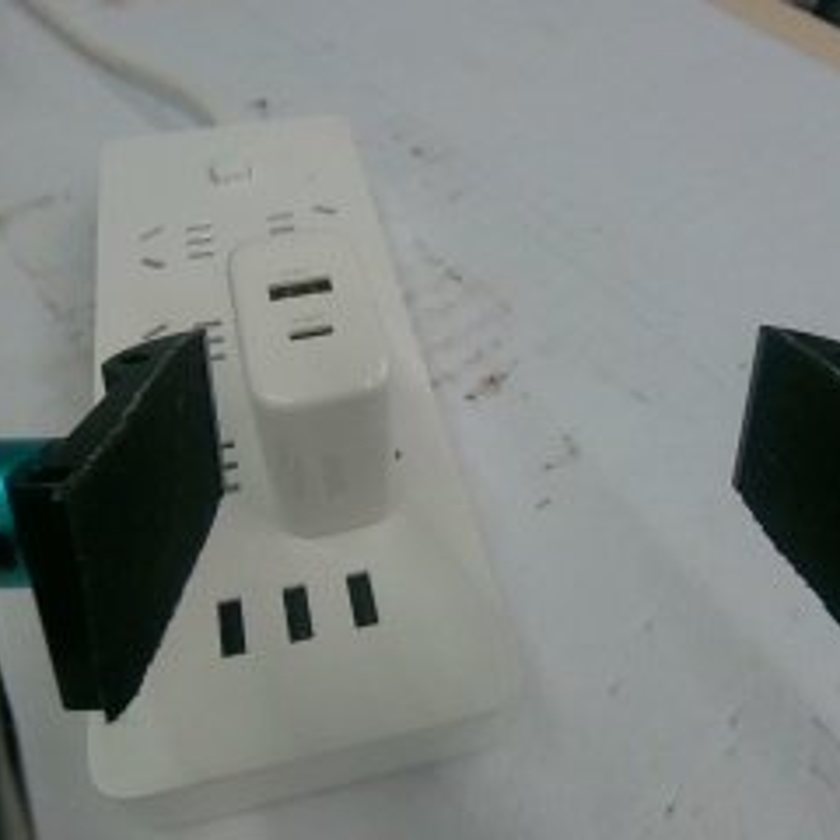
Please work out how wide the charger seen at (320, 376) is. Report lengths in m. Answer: 0.025 metres
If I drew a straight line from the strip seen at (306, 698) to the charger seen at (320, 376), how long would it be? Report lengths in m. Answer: 0.064 metres
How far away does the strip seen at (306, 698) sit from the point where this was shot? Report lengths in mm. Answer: 151 millimetres
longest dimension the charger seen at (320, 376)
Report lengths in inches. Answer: 2.5 inches
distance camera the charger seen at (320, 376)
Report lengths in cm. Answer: 14.0 centimetres
